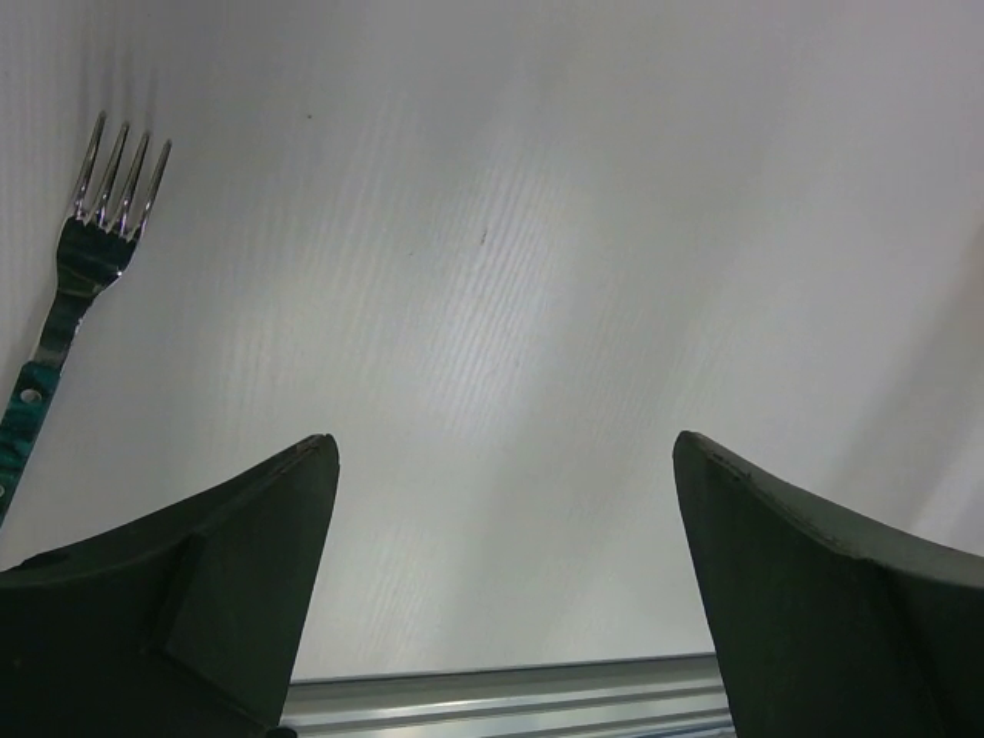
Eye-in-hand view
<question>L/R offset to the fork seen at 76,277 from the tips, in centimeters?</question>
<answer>left 15.7</answer>
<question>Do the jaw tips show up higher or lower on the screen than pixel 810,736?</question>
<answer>higher</answer>
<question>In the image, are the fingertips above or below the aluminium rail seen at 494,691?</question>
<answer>above</answer>
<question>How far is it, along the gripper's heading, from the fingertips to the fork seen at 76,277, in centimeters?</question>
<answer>8.3</answer>
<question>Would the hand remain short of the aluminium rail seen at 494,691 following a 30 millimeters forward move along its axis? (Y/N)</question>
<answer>N</answer>
